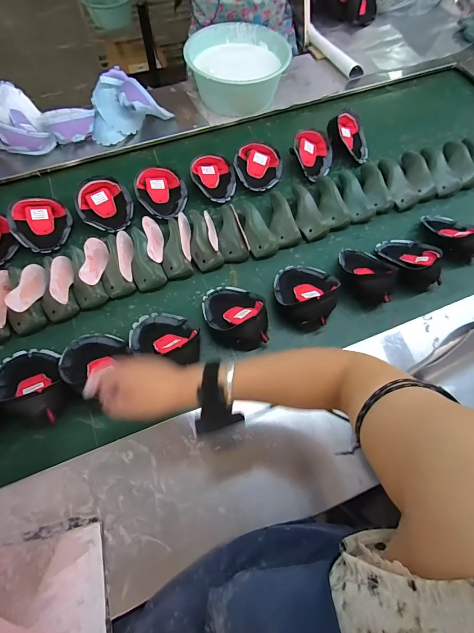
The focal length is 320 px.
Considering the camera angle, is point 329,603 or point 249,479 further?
point 249,479

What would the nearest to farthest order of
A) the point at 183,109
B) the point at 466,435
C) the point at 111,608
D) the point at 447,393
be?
the point at 466,435 < the point at 111,608 < the point at 447,393 < the point at 183,109

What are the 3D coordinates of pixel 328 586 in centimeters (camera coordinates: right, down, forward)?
(7.3, 21.6, 25.7)

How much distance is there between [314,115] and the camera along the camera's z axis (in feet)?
3.50

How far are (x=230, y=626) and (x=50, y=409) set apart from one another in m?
0.45

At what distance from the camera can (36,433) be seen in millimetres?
600

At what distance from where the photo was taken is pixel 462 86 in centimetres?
119.6

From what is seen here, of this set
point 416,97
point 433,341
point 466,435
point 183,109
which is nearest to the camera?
point 466,435

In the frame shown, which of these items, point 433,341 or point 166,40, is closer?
point 433,341

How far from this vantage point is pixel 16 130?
850mm

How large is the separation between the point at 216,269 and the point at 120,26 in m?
2.23

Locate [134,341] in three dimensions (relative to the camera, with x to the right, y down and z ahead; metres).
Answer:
(-0.211, 0.050, 0.662)

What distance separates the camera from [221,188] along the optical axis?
89.8 centimetres

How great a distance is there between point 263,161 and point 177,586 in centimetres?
96.9

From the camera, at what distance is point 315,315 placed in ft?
2.24

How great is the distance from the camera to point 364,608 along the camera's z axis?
21.3 centimetres

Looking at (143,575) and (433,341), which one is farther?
(433,341)

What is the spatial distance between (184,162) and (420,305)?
2.469ft

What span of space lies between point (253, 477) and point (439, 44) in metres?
1.72

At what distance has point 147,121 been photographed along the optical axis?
99.5 cm

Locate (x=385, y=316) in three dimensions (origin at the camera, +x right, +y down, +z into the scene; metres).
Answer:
(0.346, 0.001, 0.752)

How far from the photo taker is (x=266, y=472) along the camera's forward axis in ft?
1.88

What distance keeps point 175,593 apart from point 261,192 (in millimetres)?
872
